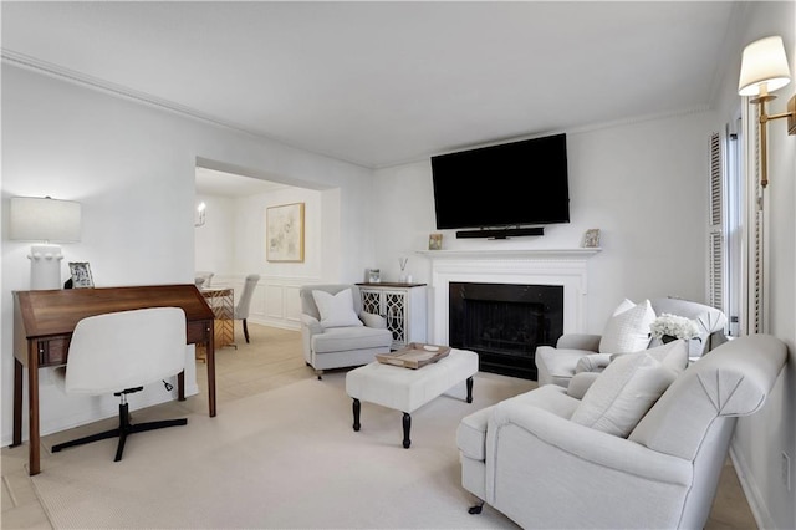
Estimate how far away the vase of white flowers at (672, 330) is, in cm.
208.6
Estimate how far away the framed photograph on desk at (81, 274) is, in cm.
278.8
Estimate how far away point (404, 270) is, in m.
5.271
